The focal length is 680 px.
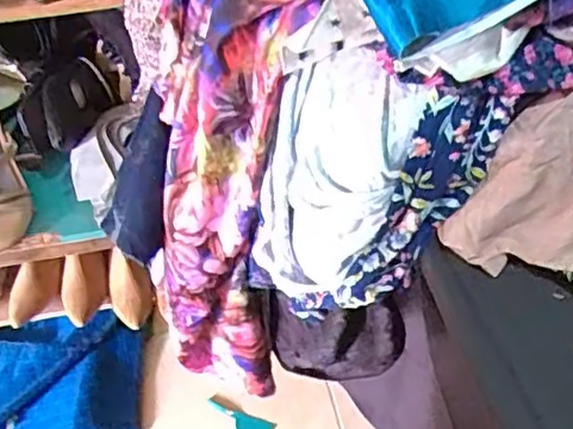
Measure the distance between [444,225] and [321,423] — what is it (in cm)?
91.5

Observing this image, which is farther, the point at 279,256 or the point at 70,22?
the point at 70,22

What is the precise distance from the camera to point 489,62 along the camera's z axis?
458 millimetres

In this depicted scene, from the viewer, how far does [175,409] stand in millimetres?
1361

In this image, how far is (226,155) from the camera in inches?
22.48

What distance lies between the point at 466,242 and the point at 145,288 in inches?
34.06

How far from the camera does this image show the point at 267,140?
20.81 inches

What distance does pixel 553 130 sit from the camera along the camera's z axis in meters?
0.468

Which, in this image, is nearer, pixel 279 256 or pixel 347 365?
pixel 279 256

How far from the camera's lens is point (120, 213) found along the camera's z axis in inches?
23.98

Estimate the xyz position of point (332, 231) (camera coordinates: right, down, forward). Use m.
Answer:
(0.036, 0.014, 0.531)

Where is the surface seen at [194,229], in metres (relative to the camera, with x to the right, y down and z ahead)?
(-0.082, 0.014, 0.603)

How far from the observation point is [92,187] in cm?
81.8

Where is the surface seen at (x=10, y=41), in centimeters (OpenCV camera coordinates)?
(-36.4, -22.6, 90.5)

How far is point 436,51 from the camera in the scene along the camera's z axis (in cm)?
43.8

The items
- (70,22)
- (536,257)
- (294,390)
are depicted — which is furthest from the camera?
(294,390)

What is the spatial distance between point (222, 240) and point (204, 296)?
0.082 m

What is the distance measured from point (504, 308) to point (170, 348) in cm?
99.1

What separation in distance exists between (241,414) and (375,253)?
0.931 metres

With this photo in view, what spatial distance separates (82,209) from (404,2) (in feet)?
1.922

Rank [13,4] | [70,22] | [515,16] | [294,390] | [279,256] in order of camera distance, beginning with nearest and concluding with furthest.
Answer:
[515,16]
[279,256]
[13,4]
[70,22]
[294,390]

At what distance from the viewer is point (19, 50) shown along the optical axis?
919mm
